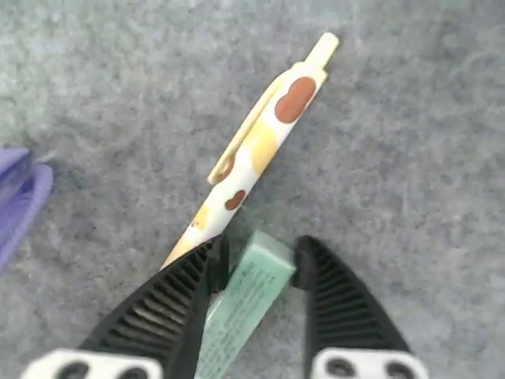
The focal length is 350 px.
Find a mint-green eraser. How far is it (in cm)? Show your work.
Location: (243, 303)
Endpoints: (216, 297), (258, 323)
Size in the image = √((258 − 216)² + (323 − 297)²) = 49 px
True size ≈ 1.7 cm
Depth = focal length × true size / size in the image = 350 × 1.7 / 49 = 12.1 cm
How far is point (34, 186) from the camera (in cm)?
13.1
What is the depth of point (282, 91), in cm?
11.4
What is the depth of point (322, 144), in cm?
11.9
